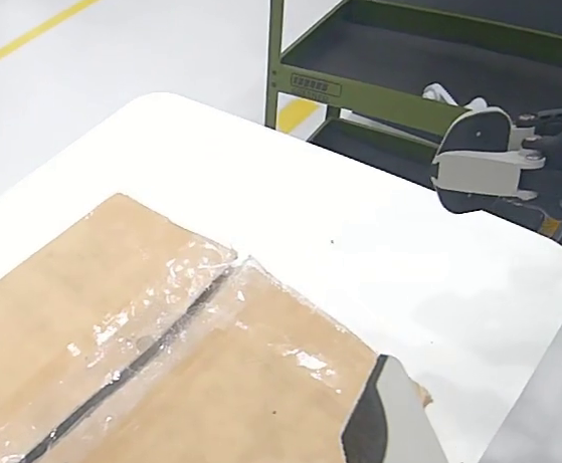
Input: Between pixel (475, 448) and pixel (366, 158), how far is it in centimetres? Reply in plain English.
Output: The real-world distance between pixel (366, 158) and pixel (475, 448) is approximately 110.8 cm.
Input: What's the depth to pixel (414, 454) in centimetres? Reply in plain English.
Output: From where the picture was taken, pixel (414, 454) is about 10.2 cm away.
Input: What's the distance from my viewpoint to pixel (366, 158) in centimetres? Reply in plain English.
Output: Seen from the camera, pixel (366, 158) lies at a depth of 145.5 cm.
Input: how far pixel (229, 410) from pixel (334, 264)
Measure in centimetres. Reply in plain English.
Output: As the crow flies, pixel (229, 410) to pixel (334, 264) is 31.6 cm.
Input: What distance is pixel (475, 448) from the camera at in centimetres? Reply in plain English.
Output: As far as I can tell, pixel (475, 448) is 40.8 cm from the camera.
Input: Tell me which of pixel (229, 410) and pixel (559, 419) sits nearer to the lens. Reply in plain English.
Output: Of pixel (229, 410) and pixel (559, 419), the shallower in depth is pixel (229, 410).
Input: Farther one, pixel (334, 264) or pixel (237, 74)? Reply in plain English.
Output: Of pixel (334, 264) and pixel (237, 74), the camera is farther from pixel (237, 74).
